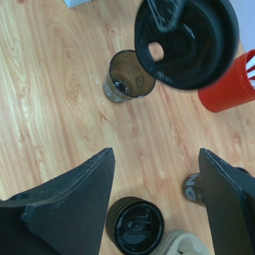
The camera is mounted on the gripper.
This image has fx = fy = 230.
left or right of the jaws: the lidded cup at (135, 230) Left
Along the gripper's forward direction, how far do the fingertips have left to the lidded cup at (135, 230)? 3 cm
